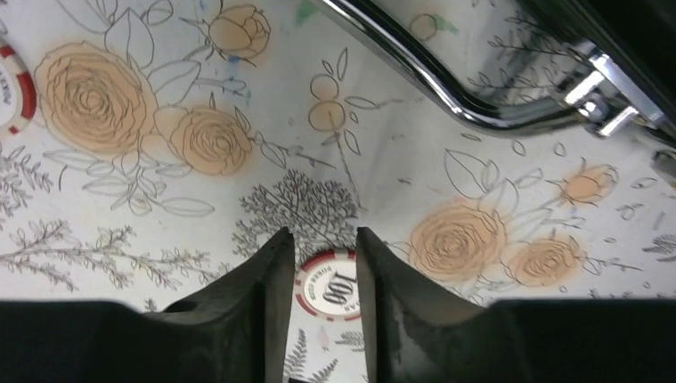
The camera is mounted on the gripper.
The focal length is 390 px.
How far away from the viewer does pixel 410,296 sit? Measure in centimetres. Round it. around 8 centimetres
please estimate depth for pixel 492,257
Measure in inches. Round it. around 7 inches
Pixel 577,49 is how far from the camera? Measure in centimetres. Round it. around 10 centimetres
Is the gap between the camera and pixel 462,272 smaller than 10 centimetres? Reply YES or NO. NO
